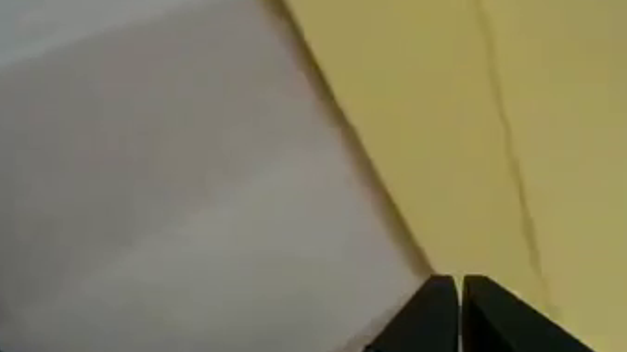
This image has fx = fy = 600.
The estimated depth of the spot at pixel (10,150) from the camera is 13.4 cm.
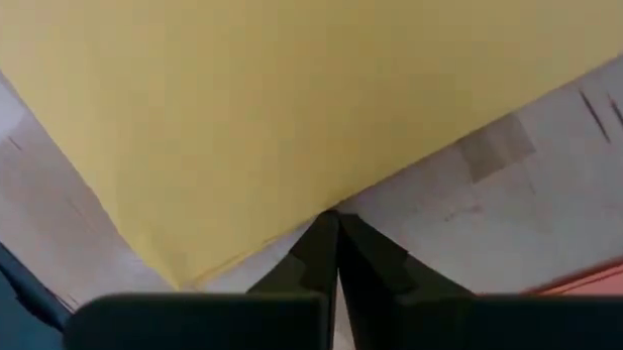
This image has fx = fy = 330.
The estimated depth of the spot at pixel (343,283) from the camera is 9.2 cm.
